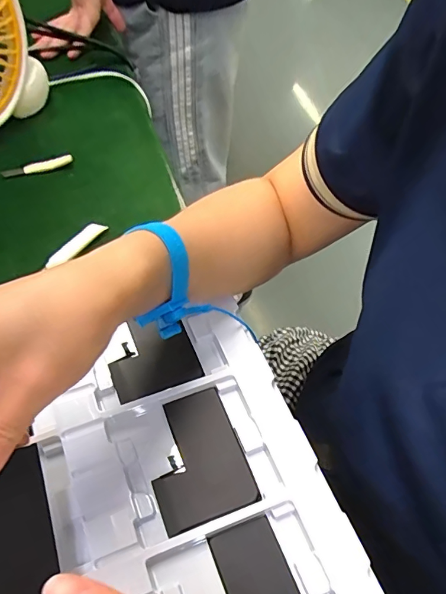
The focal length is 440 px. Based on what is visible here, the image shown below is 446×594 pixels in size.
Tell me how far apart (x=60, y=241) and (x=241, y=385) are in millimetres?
317

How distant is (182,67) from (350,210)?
0.66m

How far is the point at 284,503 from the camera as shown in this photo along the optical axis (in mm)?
261

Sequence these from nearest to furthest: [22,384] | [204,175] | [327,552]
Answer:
[22,384], [327,552], [204,175]

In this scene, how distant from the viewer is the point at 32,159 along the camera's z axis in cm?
60.4

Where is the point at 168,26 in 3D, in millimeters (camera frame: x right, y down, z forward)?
(-89, -425, 860)

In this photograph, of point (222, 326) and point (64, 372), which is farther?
point (222, 326)

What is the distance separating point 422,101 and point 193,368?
0.22 m

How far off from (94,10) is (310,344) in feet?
1.93

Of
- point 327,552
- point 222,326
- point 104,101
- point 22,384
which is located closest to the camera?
point 22,384

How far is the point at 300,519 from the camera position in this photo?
0.832 feet

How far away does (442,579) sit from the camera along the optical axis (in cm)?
30.6

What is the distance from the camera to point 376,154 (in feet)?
0.98

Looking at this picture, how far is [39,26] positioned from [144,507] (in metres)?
0.70

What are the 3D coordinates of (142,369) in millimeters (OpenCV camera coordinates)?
(-61, 61, 333)

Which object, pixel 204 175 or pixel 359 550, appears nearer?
pixel 359 550

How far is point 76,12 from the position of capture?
0.77 meters

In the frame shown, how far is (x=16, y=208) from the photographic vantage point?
55.9cm

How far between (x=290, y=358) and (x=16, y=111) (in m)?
0.48

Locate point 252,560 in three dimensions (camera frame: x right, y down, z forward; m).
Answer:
(0.019, 0.169, 0.246)

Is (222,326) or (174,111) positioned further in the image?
(174,111)

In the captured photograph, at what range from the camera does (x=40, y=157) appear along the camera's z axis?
601 mm

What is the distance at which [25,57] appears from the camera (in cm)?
64.3
